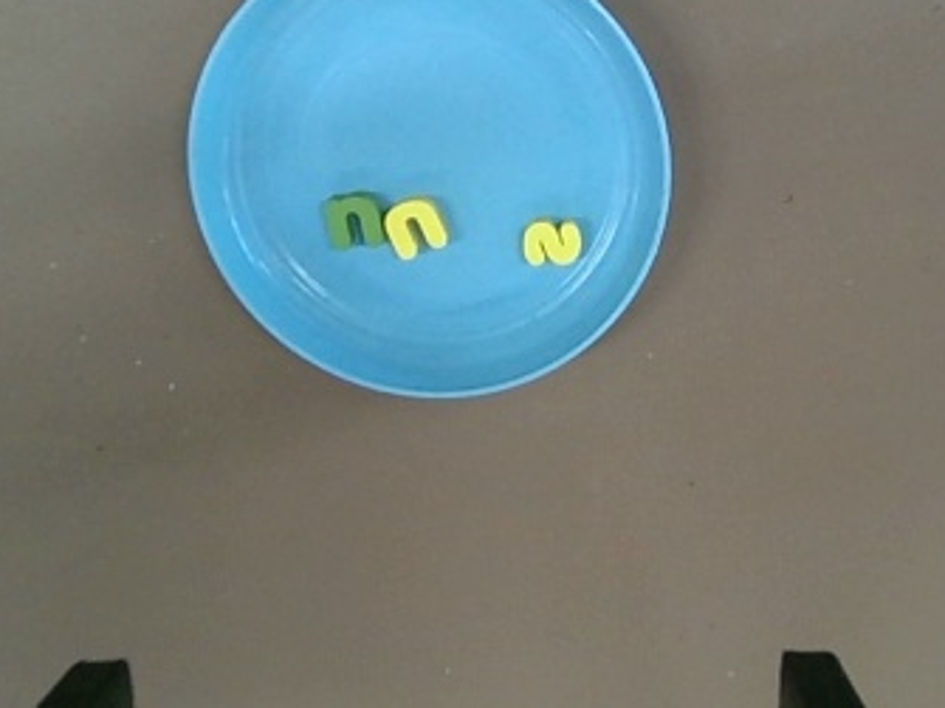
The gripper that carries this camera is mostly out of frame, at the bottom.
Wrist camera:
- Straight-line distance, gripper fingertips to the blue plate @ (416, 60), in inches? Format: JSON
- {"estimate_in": 12.8}
